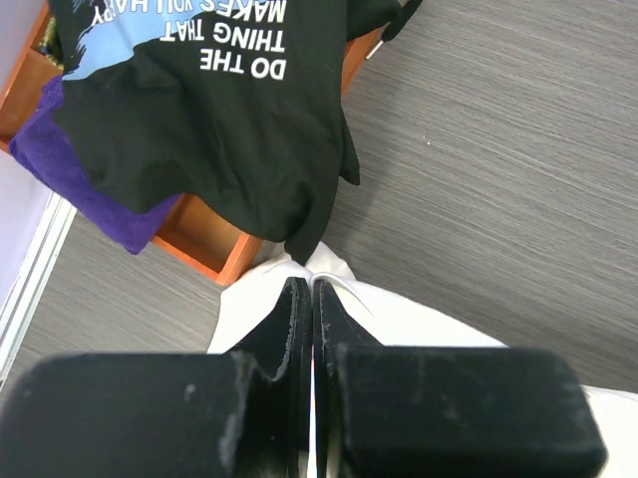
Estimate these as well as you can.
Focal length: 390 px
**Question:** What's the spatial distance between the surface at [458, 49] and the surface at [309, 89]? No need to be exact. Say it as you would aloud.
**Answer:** sixteen centimetres

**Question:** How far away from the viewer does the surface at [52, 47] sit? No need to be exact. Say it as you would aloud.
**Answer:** thirty-two centimetres

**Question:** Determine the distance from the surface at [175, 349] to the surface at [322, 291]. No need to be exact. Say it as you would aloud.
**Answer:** twenty-nine centimetres

